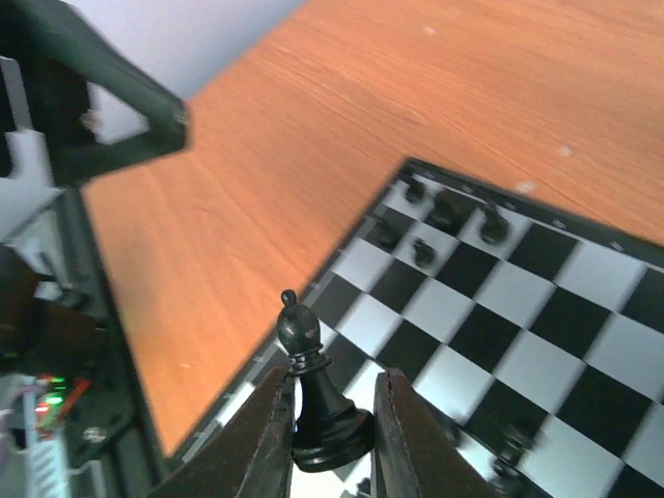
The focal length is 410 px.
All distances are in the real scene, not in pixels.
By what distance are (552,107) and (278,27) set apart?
388mm

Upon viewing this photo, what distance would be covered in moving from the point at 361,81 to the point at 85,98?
1.014 feet

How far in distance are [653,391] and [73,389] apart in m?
0.415

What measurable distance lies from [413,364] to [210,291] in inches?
7.79

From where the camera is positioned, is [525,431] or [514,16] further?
[514,16]

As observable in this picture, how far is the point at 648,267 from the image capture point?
0.213m

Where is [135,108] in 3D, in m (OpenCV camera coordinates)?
(-0.062, -0.044, 0.127)

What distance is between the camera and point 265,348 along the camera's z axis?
28.7 centimetres

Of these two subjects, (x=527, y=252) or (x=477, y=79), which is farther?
(x=477, y=79)

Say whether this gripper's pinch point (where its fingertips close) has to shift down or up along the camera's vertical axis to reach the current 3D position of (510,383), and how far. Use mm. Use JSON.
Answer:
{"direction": "down", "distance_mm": 39}

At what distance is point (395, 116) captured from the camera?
0.369 meters

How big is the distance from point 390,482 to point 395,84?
37.8 centimetres

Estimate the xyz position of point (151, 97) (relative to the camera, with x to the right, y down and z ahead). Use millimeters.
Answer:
(-55, -46, 123)

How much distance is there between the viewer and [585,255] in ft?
0.749

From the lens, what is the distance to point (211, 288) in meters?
0.358

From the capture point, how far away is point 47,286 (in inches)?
18.00

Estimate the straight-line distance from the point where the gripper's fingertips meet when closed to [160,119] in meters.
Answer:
0.095

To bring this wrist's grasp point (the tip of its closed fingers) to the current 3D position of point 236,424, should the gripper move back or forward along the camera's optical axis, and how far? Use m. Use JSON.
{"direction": "back", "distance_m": 0.033}

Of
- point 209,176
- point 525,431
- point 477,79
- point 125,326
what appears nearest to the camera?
point 525,431

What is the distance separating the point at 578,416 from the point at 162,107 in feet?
0.732

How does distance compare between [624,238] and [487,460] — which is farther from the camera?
[624,238]

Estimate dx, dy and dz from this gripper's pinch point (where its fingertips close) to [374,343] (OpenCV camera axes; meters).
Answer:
(0.025, 0.028, 0.159)

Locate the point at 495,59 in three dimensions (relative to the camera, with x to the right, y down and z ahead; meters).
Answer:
(0.144, -0.164, 0.353)

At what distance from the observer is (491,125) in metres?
0.321

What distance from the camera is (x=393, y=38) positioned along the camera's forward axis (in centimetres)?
42.6

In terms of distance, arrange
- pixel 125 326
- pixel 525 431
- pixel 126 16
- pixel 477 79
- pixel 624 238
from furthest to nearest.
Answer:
pixel 126 16
pixel 125 326
pixel 477 79
pixel 624 238
pixel 525 431

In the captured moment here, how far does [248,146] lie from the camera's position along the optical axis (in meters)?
0.438
